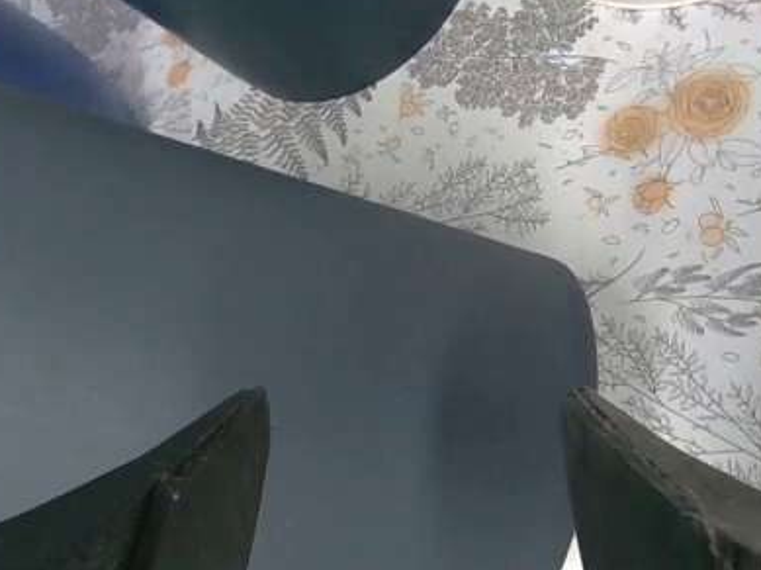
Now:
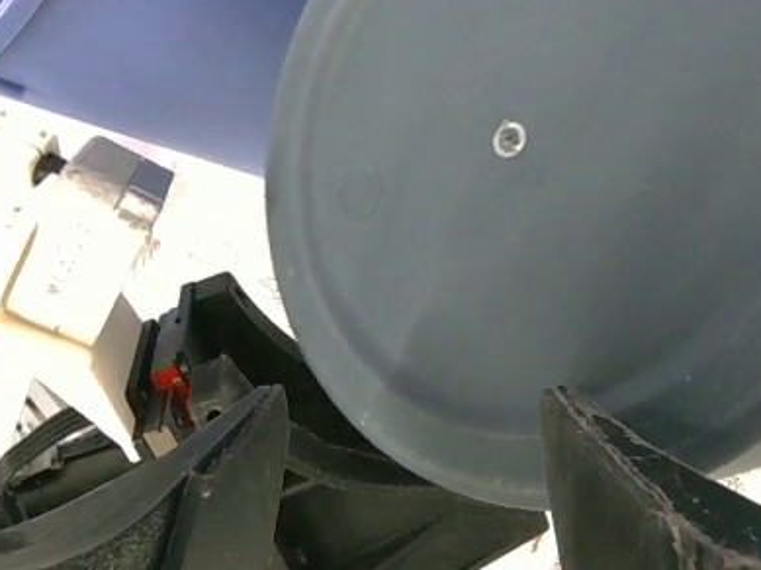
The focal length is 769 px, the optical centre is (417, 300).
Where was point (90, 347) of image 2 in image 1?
out of view
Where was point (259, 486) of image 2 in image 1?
on the gripper
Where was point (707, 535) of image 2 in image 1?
on the gripper
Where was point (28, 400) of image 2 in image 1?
out of view
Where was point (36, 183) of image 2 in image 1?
out of view
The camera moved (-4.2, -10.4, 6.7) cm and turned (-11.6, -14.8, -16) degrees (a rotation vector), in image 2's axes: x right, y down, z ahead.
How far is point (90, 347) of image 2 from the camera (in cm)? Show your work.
In image 1: out of view, so can't triangulate
Estimated depth: about 18.4 cm
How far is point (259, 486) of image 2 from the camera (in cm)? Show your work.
In image 1: it moves with the camera, so can't triangulate
Estimated depth: about 12.3 cm
